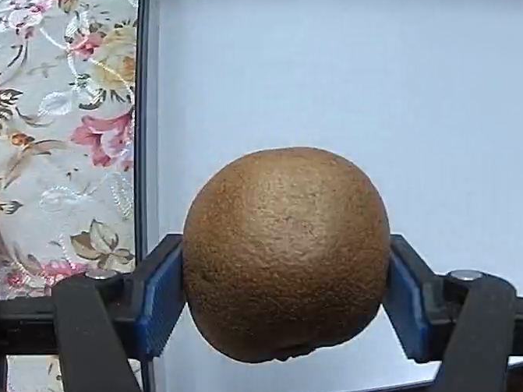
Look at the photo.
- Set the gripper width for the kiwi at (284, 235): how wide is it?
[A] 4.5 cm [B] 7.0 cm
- A
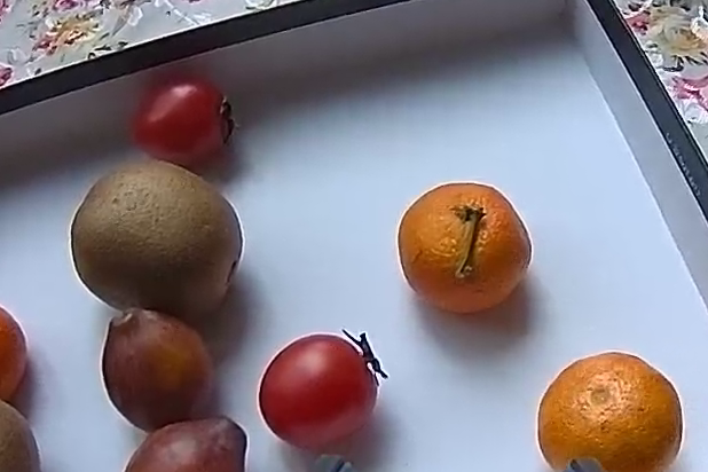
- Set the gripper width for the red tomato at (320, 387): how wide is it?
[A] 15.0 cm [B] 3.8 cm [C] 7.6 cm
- B
